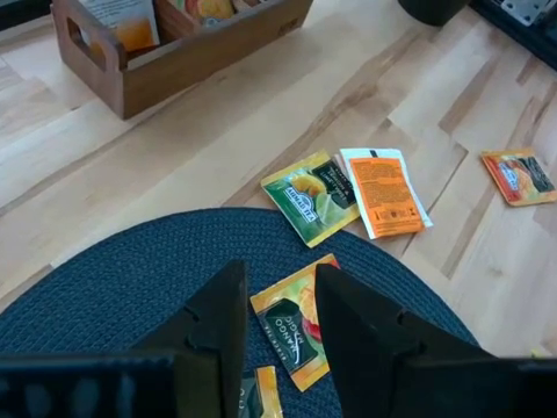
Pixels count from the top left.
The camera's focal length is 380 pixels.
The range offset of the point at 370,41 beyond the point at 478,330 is 0.14 metres.
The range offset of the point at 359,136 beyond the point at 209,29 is 0.07 metres.
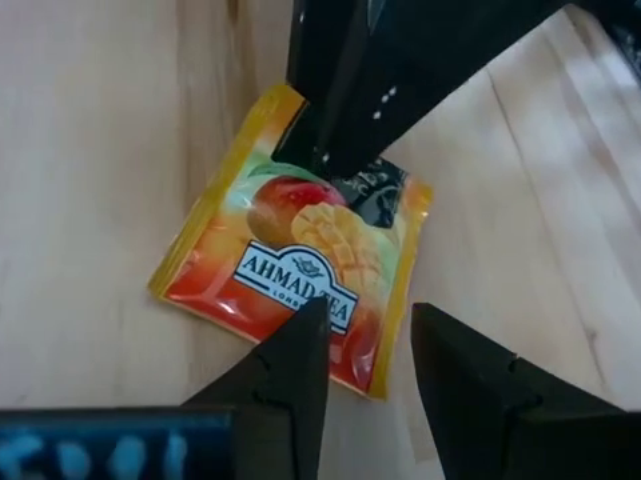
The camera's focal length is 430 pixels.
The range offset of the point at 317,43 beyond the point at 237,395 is 0.06 metres.
